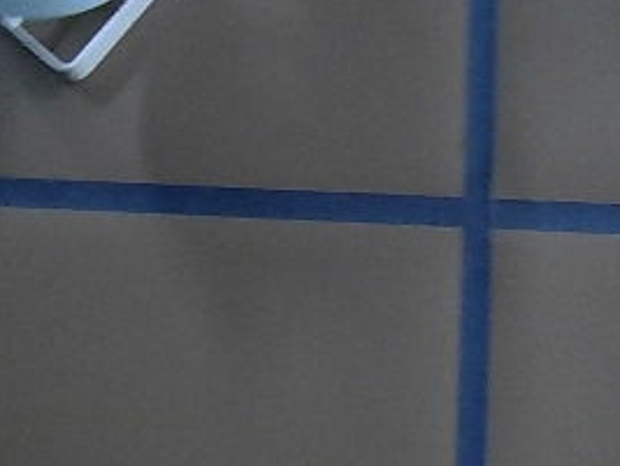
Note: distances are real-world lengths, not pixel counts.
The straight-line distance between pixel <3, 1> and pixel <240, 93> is 110 mm.
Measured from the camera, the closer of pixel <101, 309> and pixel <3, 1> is pixel <3, 1>.
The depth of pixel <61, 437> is 356 mm.
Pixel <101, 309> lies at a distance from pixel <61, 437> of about 45 mm.
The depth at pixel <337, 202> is 364 mm.
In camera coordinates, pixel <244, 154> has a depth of 367 mm.
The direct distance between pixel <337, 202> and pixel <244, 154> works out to 35 mm.
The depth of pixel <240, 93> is 370 mm.
